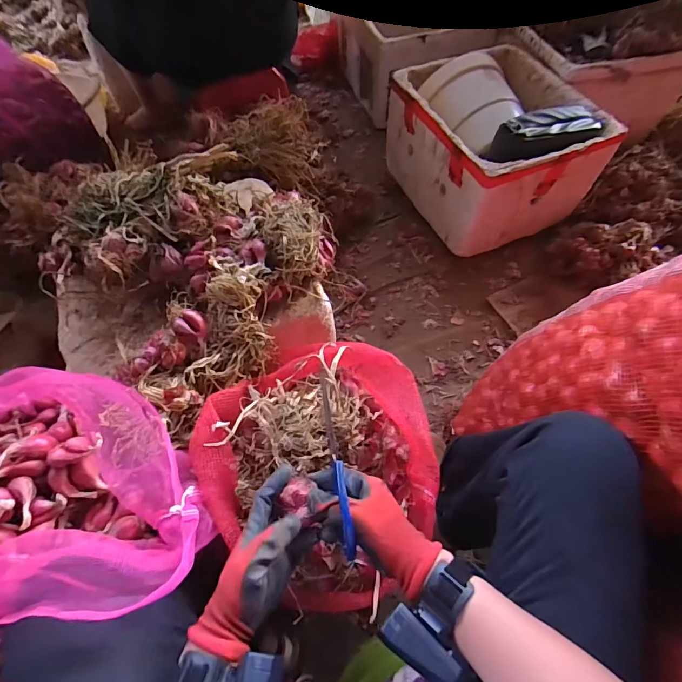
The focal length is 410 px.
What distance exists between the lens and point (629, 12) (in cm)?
111.5

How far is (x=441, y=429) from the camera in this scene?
36.59 inches

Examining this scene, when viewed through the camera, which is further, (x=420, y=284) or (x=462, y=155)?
(x=420, y=284)

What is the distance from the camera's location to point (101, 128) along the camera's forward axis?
156.3 centimetres

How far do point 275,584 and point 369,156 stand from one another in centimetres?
150.0

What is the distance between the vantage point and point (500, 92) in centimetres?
112.0

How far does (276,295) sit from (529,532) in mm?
489

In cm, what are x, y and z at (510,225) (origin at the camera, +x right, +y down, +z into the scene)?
(47.3, -32.4, 113.4)

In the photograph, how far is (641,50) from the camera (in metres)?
1.11

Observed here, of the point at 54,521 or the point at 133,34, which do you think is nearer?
the point at 54,521

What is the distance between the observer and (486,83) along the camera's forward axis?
110.9 centimetres

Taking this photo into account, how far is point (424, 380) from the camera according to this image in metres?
1.01

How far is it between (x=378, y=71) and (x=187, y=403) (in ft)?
4.26

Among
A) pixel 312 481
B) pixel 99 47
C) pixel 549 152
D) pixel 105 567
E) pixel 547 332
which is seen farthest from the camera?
pixel 99 47

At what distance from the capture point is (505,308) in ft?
3.69

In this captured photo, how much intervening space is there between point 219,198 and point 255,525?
0.59 m

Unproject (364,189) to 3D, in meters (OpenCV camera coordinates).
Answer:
(0.070, -0.454, 1.214)

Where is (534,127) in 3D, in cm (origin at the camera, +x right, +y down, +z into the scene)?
(45.3, -50.0, 95.1)

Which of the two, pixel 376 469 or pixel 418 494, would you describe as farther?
pixel 376 469

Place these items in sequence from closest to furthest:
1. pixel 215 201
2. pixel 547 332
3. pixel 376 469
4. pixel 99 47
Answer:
pixel 376 469 → pixel 547 332 → pixel 215 201 → pixel 99 47

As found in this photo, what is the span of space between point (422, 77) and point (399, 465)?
43.39 inches

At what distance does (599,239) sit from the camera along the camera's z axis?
3.758 feet

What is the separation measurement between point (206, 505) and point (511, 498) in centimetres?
36.9
